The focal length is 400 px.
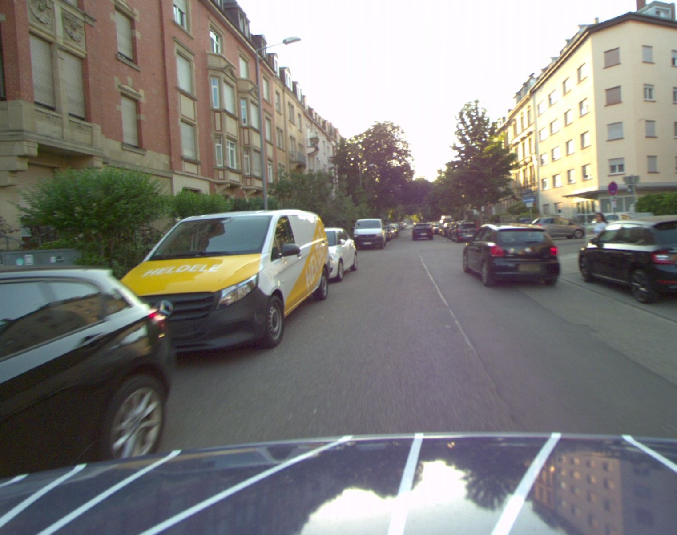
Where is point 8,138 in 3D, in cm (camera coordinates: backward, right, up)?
(-1275, -867, 357)

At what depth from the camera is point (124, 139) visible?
18753 millimetres

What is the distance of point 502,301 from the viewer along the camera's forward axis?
25.4ft

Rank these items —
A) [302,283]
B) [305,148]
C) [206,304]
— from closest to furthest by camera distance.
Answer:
[206,304] < [302,283] < [305,148]

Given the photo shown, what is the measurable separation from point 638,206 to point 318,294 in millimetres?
12160

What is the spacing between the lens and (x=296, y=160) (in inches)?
1711

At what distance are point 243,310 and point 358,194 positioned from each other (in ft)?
144

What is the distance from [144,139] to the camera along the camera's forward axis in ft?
64.6

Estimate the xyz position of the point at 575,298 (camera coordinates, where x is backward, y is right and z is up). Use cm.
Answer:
(-774, 497, -67)

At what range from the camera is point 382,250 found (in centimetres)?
2516

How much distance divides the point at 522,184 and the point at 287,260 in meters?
51.9

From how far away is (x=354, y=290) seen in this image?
411 inches

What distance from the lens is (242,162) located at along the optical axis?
2995cm

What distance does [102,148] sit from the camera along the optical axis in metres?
16.8

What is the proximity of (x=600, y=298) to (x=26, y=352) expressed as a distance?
8435 mm

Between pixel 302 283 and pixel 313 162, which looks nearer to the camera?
pixel 302 283

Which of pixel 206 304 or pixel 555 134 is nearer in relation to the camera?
pixel 206 304

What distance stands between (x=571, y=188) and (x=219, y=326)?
125 feet

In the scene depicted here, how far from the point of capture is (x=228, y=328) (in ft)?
16.1

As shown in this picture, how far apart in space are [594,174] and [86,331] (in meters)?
35.4

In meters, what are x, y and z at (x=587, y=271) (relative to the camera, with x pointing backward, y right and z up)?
(-8.23, 5.62, -0.13)

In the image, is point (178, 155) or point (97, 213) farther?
point (178, 155)

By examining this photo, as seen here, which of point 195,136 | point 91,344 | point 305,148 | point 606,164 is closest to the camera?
point 91,344
